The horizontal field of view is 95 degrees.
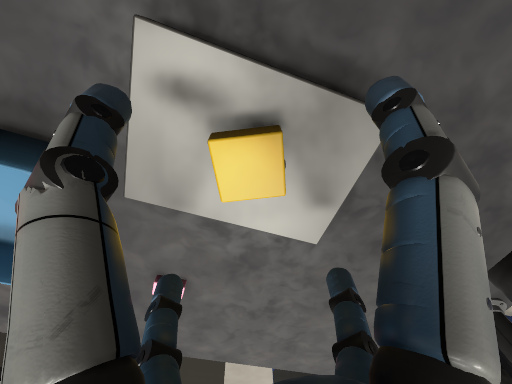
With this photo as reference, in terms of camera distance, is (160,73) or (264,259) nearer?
(160,73)

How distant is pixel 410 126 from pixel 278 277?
26.7 centimetres

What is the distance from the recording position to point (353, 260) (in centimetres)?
29.0

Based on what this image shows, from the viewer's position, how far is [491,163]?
22.5cm

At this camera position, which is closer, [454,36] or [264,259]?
[454,36]

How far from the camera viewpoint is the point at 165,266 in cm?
28.8

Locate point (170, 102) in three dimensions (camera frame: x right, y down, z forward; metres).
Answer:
(-0.057, -0.060, 0.156)

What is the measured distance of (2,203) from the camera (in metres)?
0.233

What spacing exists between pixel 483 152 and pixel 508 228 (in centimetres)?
12.1

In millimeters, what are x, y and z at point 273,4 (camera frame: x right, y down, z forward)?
(12, -128, 159)

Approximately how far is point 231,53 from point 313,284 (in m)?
0.284

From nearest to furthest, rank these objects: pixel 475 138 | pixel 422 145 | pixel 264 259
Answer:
1. pixel 422 145
2. pixel 475 138
3. pixel 264 259

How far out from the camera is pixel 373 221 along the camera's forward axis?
0.849ft

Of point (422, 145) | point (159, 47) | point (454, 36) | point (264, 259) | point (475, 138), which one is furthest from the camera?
point (264, 259)

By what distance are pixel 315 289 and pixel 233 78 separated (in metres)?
0.282

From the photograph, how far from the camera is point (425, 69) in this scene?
182 mm

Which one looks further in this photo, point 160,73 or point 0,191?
point 0,191

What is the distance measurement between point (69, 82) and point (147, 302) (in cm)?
27.8

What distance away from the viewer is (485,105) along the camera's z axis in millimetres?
197

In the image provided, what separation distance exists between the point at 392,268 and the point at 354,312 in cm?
10.2

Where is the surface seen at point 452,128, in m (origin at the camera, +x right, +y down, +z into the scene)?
(0.174, -0.056, 0.206)

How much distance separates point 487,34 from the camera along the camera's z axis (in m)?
0.171

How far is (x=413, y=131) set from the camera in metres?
0.069
